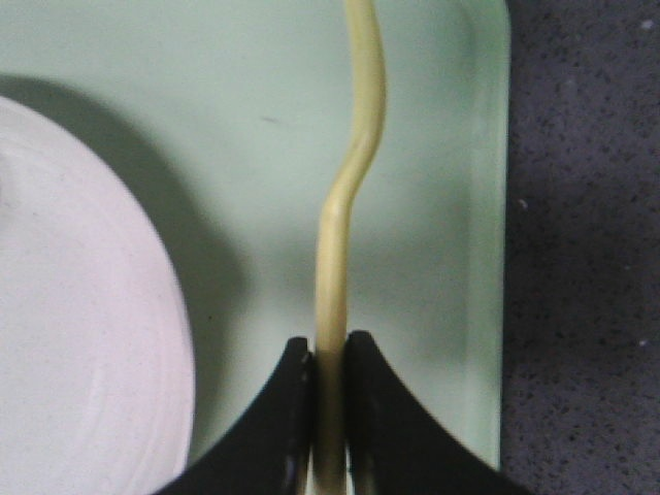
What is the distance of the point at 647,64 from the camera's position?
0.181 metres

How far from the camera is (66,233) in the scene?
0.611 feet

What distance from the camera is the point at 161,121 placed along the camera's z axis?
0.190 meters

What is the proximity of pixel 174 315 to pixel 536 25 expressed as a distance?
163 mm

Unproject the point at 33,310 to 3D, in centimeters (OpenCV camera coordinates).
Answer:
(-10.7, 2.7, 18.7)

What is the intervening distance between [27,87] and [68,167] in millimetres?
42

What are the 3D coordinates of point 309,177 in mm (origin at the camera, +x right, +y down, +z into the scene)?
(-6, -21, 186)

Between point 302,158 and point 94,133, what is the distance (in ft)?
0.259

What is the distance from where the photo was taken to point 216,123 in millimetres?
188

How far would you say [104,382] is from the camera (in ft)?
0.605

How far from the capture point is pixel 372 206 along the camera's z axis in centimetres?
18.4

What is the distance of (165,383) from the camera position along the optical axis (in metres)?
0.175

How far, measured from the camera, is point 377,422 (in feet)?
0.253

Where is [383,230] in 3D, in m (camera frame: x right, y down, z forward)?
(0.020, -0.002, 0.183)

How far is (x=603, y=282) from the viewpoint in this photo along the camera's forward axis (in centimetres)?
18.0

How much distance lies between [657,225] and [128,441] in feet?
0.659

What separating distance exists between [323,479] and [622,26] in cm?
18.9

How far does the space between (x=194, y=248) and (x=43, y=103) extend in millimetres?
79

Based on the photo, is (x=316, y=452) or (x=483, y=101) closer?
(x=316, y=452)

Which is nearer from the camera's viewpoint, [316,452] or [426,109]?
[316,452]

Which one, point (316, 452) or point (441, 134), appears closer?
point (316, 452)
